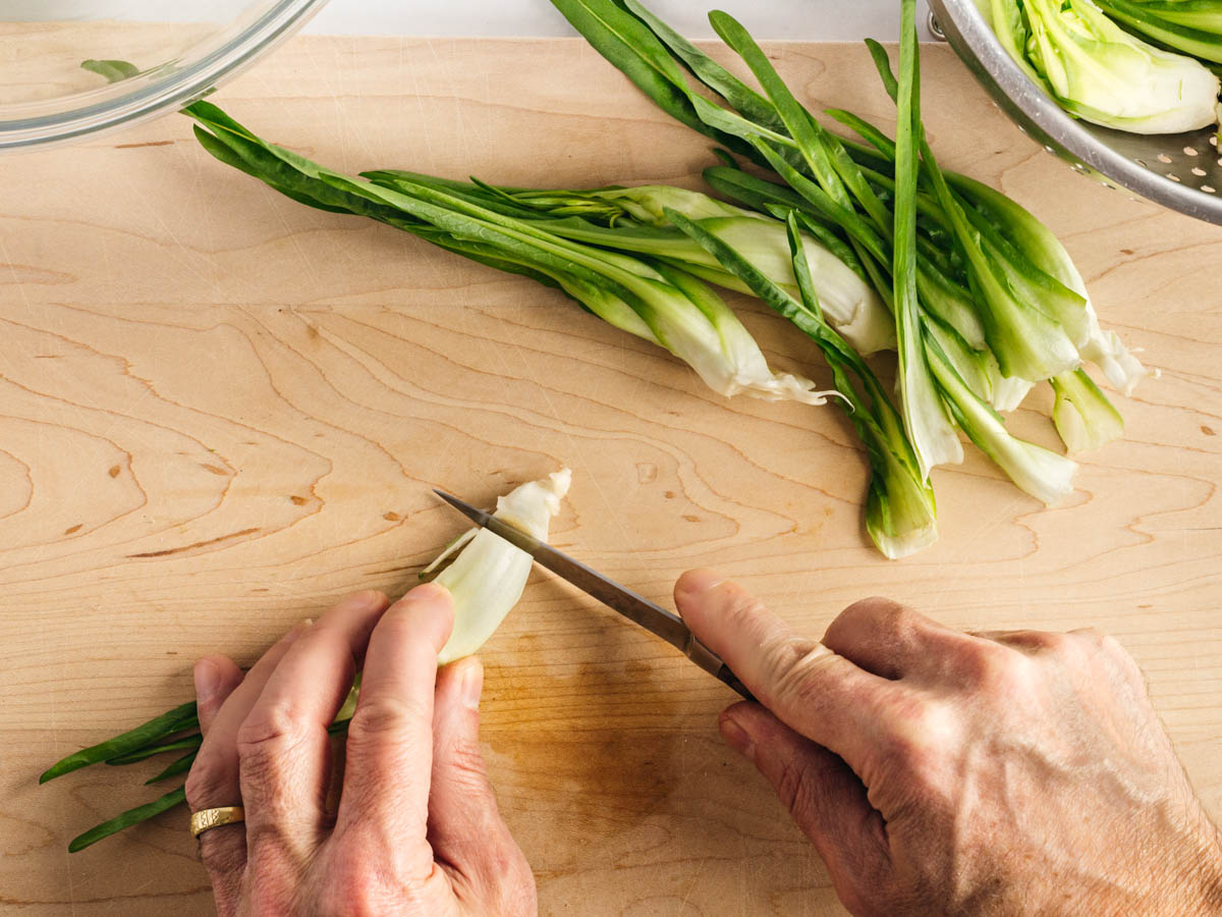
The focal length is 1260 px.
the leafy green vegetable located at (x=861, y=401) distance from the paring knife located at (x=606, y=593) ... 3.9 in
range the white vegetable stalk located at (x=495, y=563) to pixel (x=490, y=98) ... 5.8 in
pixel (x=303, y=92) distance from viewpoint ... 15.6 in
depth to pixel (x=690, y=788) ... 15.5 in
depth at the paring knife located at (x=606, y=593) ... 15.0 in
